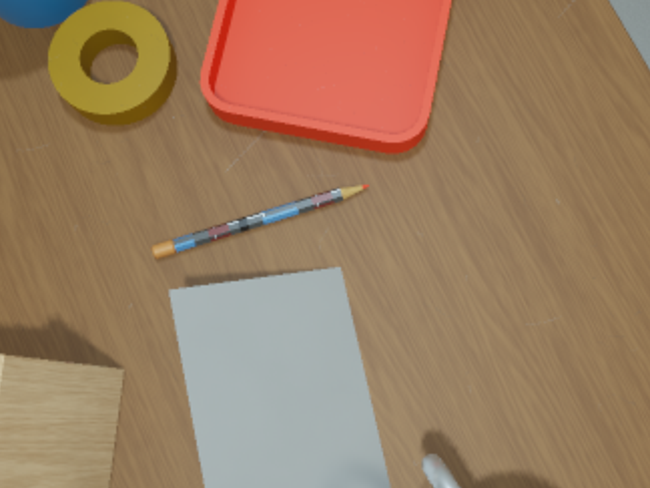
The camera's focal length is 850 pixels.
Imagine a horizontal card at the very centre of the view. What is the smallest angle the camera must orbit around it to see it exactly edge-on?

78 degrees

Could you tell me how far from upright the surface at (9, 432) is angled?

17 degrees

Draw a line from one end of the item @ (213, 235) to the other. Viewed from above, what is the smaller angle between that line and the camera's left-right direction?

17 degrees

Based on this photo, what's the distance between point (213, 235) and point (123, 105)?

86 millimeters

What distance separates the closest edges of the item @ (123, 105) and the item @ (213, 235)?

72 millimeters

